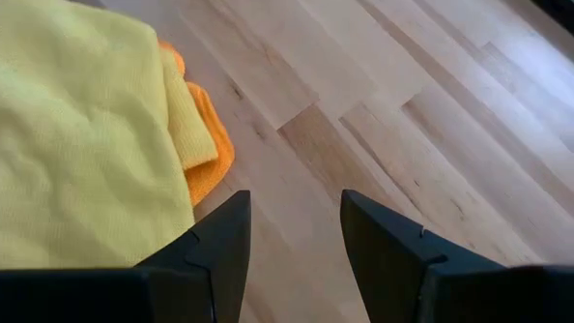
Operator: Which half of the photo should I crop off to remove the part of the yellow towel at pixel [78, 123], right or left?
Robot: left
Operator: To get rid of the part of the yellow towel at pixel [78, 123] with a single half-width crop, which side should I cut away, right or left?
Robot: left
